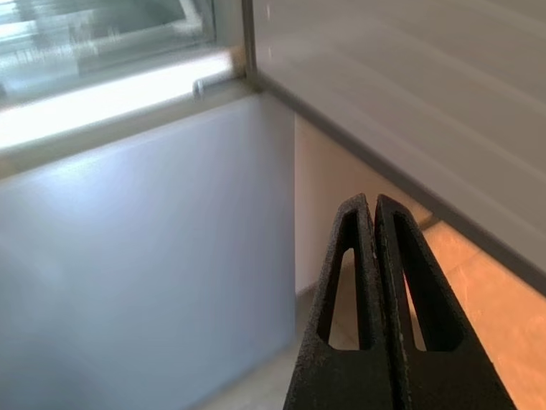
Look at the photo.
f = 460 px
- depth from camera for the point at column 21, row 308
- 71.6 cm
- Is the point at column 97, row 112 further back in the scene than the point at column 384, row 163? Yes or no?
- Yes
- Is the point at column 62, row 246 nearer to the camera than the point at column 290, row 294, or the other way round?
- The point at column 62, row 246
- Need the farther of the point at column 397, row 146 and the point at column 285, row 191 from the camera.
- The point at column 285, row 191
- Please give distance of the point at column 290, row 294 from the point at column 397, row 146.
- 67.5 cm
